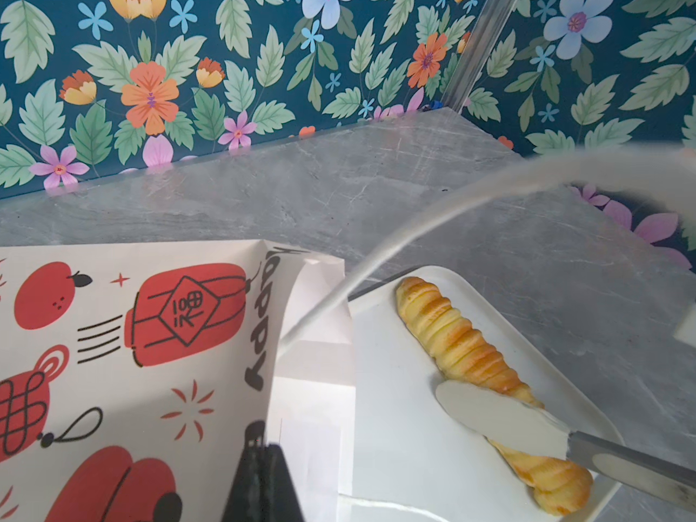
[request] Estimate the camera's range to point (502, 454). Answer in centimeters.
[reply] 32.1 cm
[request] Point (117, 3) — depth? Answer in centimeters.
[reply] 32.8 cm
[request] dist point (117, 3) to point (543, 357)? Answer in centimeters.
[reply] 53.5 cm
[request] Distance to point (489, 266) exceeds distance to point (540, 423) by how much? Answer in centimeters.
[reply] 19.5 cm
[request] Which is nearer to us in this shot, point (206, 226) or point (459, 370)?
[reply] point (459, 370)
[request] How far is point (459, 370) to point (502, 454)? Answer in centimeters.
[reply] 6.4 cm
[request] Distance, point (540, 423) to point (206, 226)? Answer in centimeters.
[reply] 34.1 cm
